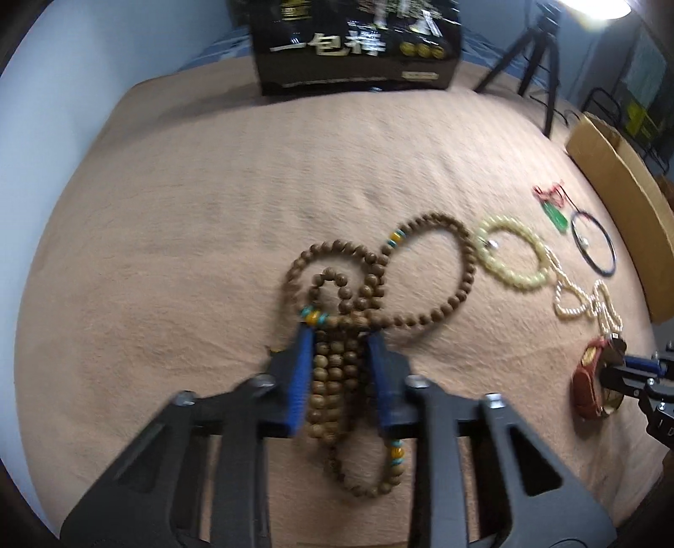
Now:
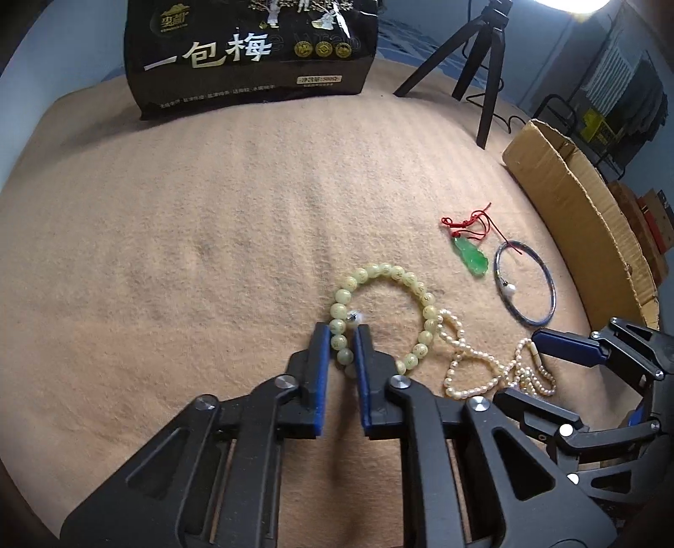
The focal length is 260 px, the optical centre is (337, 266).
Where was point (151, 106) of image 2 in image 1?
[272, 85]
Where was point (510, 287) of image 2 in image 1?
[585, 242]
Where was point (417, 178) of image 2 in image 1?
[511, 158]
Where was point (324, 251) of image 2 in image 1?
[465, 200]
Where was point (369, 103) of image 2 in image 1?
[461, 98]
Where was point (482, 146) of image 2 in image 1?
[548, 137]
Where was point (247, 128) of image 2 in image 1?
[374, 110]
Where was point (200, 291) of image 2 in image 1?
[378, 224]
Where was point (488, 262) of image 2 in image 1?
[568, 223]
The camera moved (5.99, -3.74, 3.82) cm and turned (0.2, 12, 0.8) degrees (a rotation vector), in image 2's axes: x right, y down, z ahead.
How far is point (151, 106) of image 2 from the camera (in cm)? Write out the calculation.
Match in image 1: (272, 85)
Lens distortion: too large to triangulate
Depth by eye ≈ 15.5 cm
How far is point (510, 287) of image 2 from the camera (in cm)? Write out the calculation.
Match in image 1: (585, 242)
Lens distortion: too large to triangulate
Depth by eye ≈ 14.8 cm
